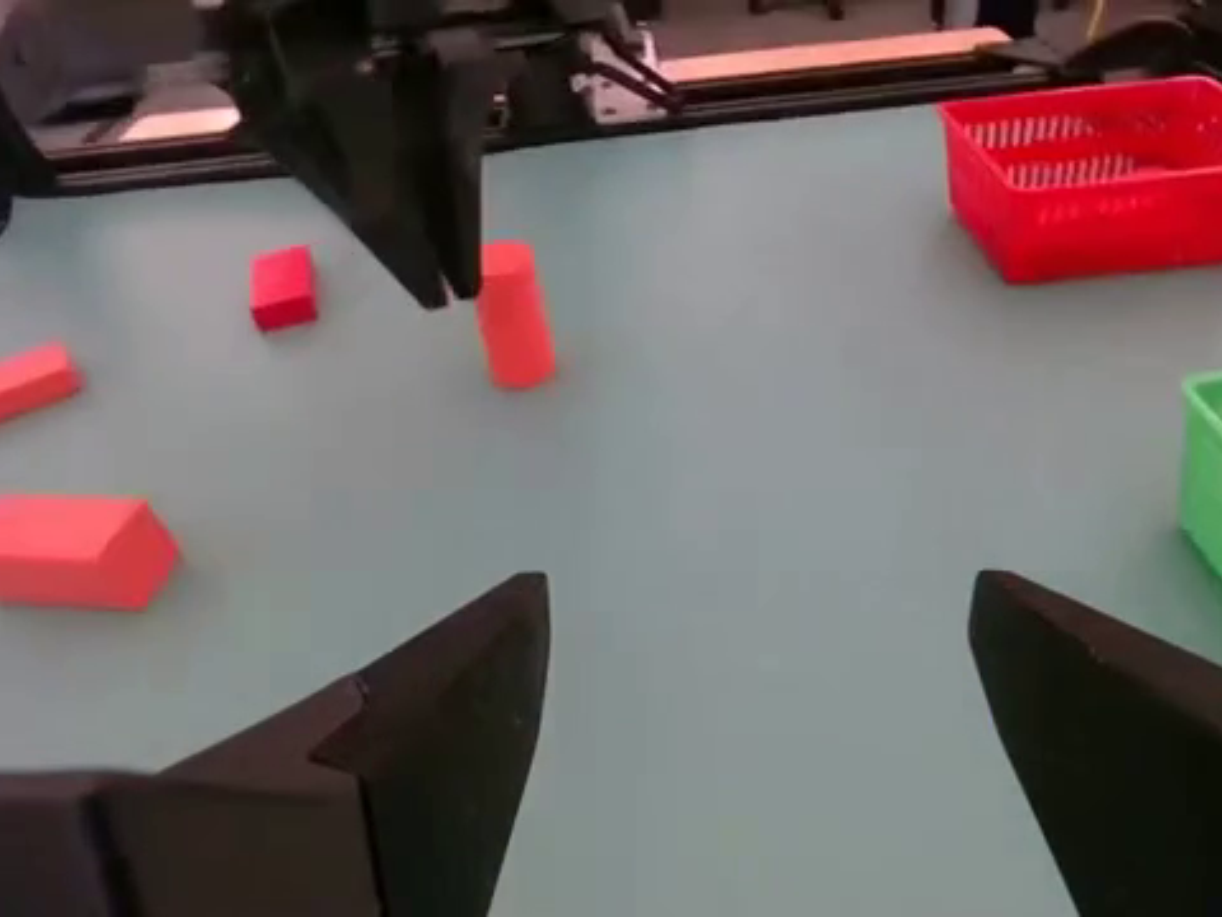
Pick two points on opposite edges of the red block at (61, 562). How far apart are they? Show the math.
Physical span ~ 3.7 cm
Edge pixels: (60, 605), (64, 498)
Span in pixels = sqrt((64 - 60)**2 + (605 - 498)**2) = 107 px
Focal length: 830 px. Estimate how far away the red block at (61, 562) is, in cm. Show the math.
Depth = focal length * physical span / span in pixels = 830 * 3.7 / 107 = 28.7 cm
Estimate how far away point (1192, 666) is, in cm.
7.7
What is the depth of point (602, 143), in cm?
55.2
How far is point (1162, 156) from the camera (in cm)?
45.2
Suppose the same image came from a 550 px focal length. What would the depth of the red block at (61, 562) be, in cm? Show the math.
Depth = focal length * physical span / span in pixels = 550 * 3.7 / 107 = 19.0 cm
